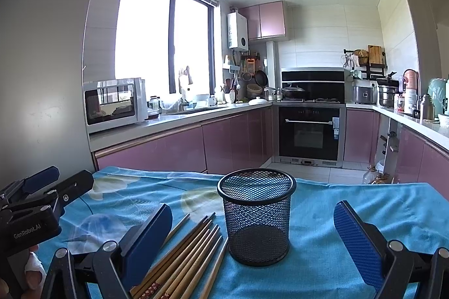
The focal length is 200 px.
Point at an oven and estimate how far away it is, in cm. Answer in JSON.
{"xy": [309, 133], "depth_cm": 238.9}
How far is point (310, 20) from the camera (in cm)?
242.8
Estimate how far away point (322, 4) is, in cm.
224.8
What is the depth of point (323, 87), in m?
2.538
